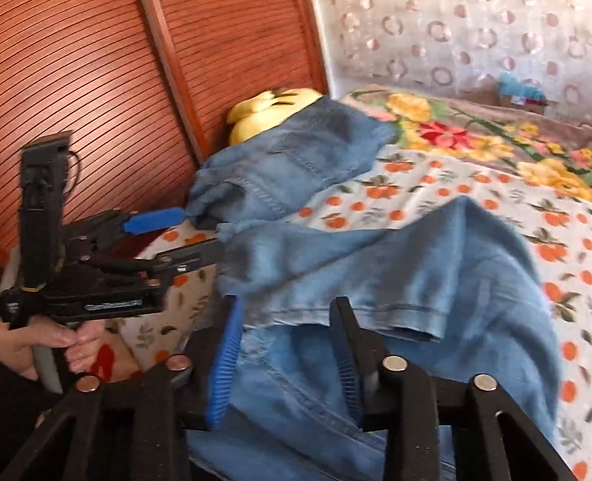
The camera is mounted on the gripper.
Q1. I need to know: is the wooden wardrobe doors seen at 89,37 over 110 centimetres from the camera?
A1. No.

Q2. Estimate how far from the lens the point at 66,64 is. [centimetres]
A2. 51.9

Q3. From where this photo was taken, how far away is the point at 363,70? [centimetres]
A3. 201.6

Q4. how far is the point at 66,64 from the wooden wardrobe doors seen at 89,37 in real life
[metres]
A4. 0.092

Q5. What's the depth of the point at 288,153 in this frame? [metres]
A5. 0.441

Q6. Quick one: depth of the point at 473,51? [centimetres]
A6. 146.5

